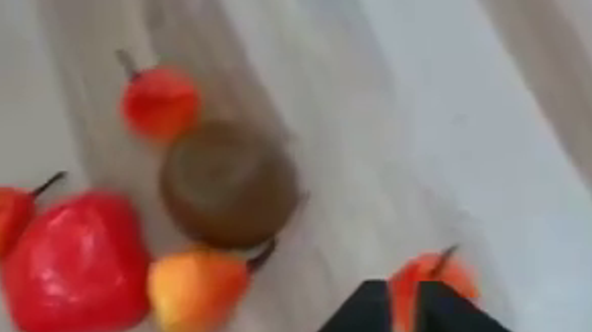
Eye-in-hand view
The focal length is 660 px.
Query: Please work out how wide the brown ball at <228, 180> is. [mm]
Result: 48 millimeters
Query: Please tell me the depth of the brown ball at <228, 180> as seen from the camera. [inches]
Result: 9.1 inches
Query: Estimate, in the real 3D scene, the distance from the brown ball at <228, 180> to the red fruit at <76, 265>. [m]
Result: 0.064 meters
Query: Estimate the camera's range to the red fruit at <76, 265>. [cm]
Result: 23.5 centimeters
